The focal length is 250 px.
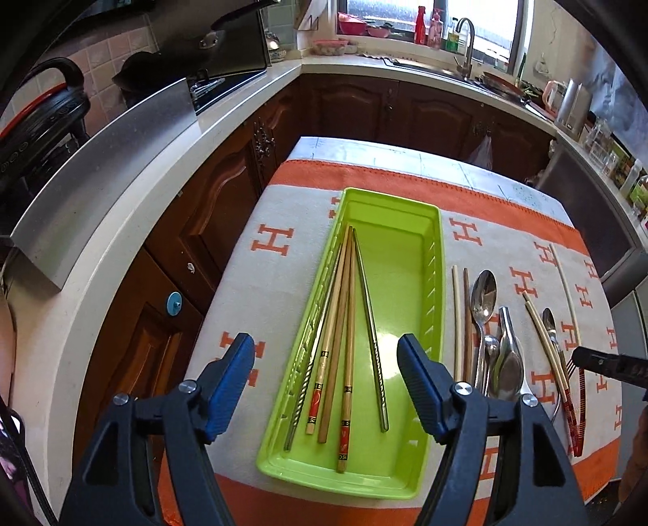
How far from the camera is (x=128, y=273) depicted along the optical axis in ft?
0.751

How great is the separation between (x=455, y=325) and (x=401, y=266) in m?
0.090

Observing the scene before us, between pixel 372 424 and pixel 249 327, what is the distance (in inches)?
5.87

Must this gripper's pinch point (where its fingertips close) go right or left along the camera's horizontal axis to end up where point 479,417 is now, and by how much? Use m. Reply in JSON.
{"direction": "right", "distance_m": 0.049}

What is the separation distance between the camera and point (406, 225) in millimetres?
301

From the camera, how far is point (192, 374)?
0.209m

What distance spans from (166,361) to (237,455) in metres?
0.226

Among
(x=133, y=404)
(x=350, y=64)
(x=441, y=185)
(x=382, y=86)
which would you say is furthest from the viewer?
(x=382, y=86)

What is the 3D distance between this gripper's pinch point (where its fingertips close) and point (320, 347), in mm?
100

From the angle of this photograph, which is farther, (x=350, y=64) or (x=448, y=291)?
(x=350, y=64)

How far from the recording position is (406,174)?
385 mm

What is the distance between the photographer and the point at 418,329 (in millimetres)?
234

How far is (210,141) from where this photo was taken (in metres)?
0.313

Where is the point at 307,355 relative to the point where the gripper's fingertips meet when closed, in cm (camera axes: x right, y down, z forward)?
(-1.3, 3.7, 8.2)

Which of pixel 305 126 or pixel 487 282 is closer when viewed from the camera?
pixel 487 282

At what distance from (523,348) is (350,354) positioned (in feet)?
0.702

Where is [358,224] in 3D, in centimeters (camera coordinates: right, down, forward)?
(4.5, -6.4, 31.0)

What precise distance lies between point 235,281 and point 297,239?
0.090 m

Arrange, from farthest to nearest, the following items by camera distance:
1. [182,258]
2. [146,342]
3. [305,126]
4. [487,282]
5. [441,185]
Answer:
[305,126]
[441,185]
[182,258]
[146,342]
[487,282]

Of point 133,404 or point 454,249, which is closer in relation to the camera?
point 133,404

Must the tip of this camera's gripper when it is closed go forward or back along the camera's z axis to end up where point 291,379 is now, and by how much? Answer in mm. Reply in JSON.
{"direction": "forward", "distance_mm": 52}

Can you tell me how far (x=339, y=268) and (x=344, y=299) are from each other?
0.037m

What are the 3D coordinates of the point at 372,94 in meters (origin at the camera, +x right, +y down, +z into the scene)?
(0.177, -0.644, 0.706)

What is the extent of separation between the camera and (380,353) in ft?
0.729

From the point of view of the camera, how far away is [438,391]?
7.3 centimetres

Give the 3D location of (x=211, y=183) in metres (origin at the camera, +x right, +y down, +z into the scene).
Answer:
(-0.194, -0.161, 0.385)

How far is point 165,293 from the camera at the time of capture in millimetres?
304
